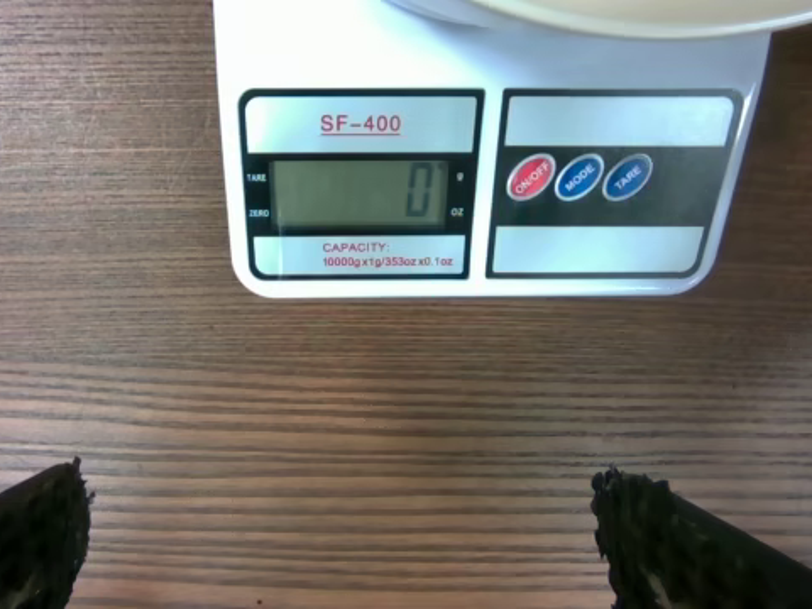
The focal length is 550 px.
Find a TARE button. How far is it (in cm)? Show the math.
Location: (630, 176)
Endpoints: (607, 198), (649, 156)
Span in pixels = √((649 − 607)² + (198 − 156)²) = 59 px
True span ≈ 1.6 cm
Distance from the camera = focal length × true span / span in pixels = 550 × 1.6 / 59 = 14.9 cm
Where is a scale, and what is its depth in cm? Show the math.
Location: (467, 161)
Endpoints: (224, 148), (743, 148)
Span in pixels = 743 − 224 = 519 px
True span ≈ 15.1 cm
Distance from the camera = focal length × true span / span in pixels = 550 × 15.1 / 519 = 16.0 cm
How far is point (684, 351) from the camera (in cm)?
19.8
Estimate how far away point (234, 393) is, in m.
0.199
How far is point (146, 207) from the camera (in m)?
0.180
